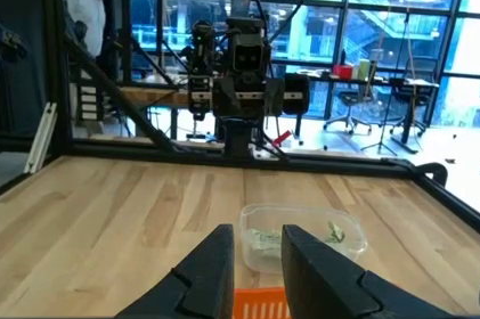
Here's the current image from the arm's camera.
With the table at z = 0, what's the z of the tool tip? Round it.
~7 inches
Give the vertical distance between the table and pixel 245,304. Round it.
~2 inches
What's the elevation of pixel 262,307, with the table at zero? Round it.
~2 inches
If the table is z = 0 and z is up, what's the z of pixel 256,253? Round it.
~1 inch
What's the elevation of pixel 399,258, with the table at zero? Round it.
~0 inches
